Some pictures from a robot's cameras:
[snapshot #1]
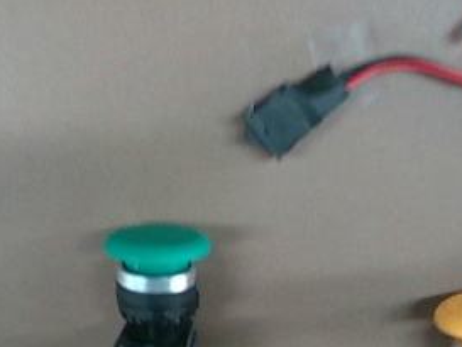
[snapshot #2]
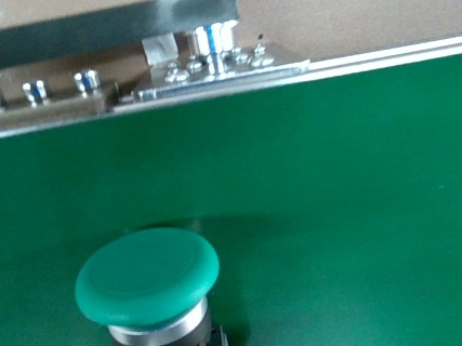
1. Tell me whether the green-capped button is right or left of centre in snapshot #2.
left
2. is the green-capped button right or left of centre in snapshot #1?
left
